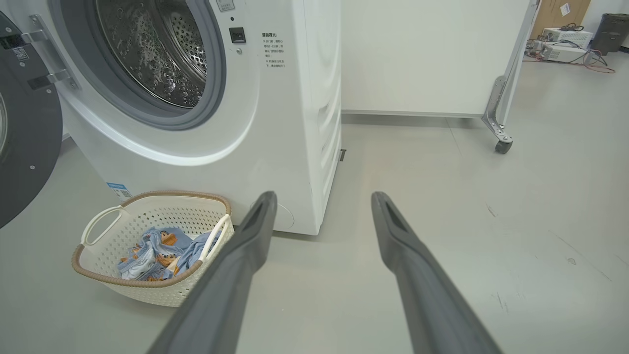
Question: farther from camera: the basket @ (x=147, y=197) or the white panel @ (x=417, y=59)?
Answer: the white panel

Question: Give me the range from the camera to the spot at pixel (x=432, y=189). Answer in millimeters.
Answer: 729 millimeters

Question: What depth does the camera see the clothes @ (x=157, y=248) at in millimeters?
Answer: 523 millimeters

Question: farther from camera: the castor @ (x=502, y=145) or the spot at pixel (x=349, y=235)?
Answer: the castor @ (x=502, y=145)

